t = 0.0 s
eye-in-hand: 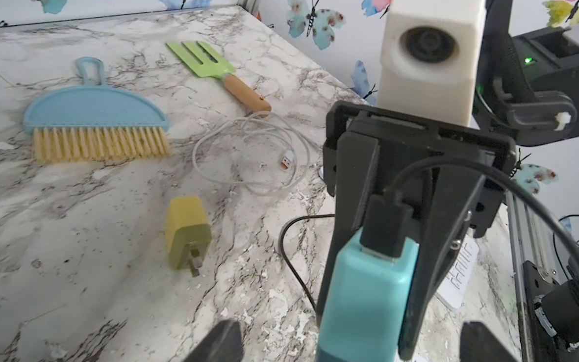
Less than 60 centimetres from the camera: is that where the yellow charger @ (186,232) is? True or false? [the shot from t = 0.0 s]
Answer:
True.
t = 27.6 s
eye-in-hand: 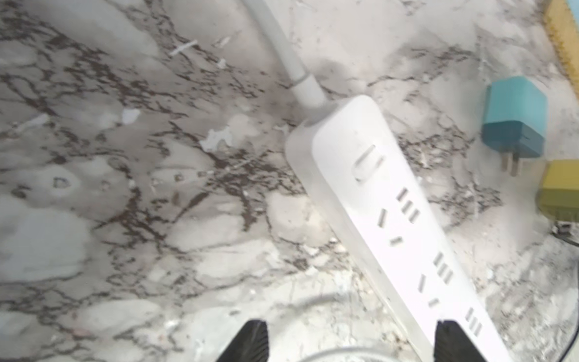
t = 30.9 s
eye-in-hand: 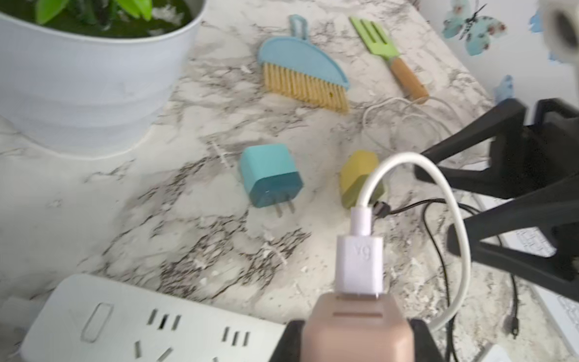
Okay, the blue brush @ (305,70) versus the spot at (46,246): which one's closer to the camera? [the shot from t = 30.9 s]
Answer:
Looks like the spot at (46,246).
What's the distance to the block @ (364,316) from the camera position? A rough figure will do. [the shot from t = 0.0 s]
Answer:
Estimated at 10 centimetres.
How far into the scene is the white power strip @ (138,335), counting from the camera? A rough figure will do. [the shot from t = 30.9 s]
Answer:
Estimated at 20 centimetres.
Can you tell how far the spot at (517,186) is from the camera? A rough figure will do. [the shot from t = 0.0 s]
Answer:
It's about 12 centimetres away.
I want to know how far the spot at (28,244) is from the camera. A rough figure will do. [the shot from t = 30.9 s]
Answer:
I'd say 23 centimetres.
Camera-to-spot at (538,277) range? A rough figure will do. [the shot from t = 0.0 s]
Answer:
Close to 48 centimetres.
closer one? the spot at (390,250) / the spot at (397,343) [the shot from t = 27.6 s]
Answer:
It looks like the spot at (390,250) is nearer.
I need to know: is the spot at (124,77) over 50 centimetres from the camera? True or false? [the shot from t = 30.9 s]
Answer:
False.
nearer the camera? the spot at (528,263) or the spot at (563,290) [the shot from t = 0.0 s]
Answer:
the spot at (563,290)
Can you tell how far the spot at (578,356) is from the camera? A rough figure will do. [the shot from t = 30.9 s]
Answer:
Maybe 35 centimetres.
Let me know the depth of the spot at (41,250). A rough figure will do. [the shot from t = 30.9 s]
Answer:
Its depth is about 23 centimetres.
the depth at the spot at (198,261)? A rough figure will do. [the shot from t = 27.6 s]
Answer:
Roughly 14 centimetres from the viewpoint.
